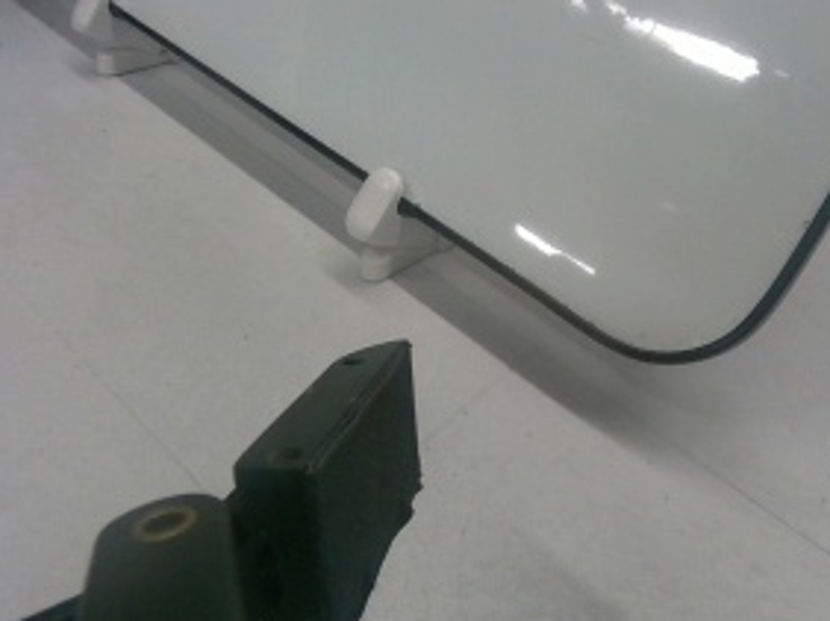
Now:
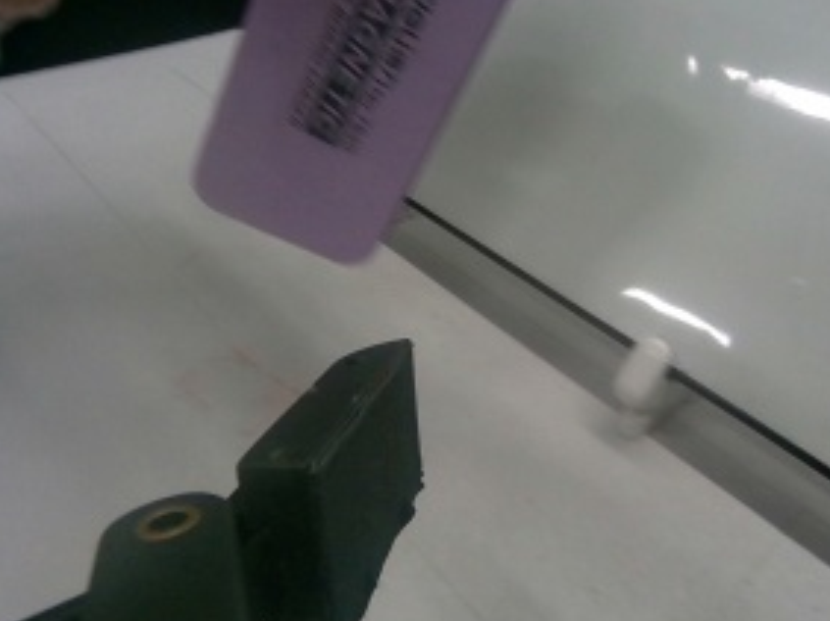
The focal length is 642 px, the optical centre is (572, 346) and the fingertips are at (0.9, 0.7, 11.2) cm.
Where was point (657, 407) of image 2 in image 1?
[394, 245]
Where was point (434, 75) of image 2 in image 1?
out of view
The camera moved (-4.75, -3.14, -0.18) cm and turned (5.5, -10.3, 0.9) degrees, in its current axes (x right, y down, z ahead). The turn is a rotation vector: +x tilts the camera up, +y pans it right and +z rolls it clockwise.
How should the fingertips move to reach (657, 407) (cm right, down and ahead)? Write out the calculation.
Match in image 1: (394, 245)
Lens distortion: small
Without the rotation = (394, 245) rotated by (-5.5, 10.3, -0.9) degrees = (514, 312)
Disparity in x = 514 - 657 = -143 px
Pixels from centre = 514 - 572 = -58 px
Depth = (focal length * move right - pixels from centre * move ahead) / disparity = (642 * (-4.75) - (-58) * (-0.18)) / (-143) = (-3049.5 - 10.44) / (-143) = -3059.94 / (-143) = 21.4 cm
Right of the camera = (x - centre x) * depth / focal length = (657 - 572) * 21.4 / 642 = 2.8 cm
Down from the camera = (y - centre y) * depth / focal length = (407 - 346) * 21.4 / 642 = 2.0 cm
Offset = (right, down, depth) - fingertips = (2.8, 2.0, 21.4) - (0.9, 0.7, 11.2) = (1.9, 1.3, 10.2) cm
Between the fingers? no
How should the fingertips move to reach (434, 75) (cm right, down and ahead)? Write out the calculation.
Match in image 1: out of view, so can't triangulate
Depth ≈ 14.9 cm
Right of the camera = (x - centre x) * depth / focal length = (434 - 572) * 14.9 / 642 = -3.2 cm
Down from the camera = (y - centre y) * depth / focal length = (75 - 346) * 14.9 / 642 = -6.3 cm
Offset = (right, down, depth) - fingertips = (-3.2, -6.3, 14.9) - (0.9, 0.7, 11.2) = (-4.1, -7.0, 3.7) cm
Between the fingers? no
